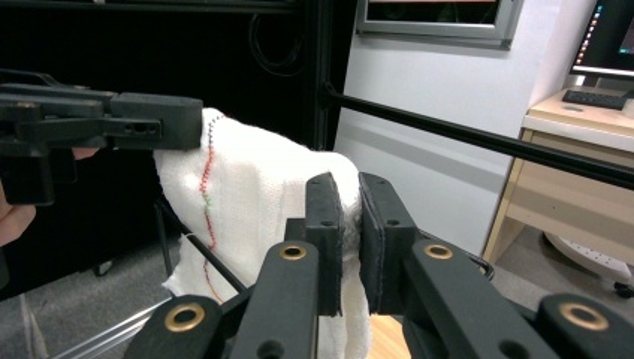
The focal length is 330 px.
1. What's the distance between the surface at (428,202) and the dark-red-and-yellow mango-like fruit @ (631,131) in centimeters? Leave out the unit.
no dark-red-and-yellow mango-like fruit visible
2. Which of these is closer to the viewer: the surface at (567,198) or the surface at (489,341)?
surface at (489,341)
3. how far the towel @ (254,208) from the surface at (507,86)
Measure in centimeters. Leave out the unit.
117.2
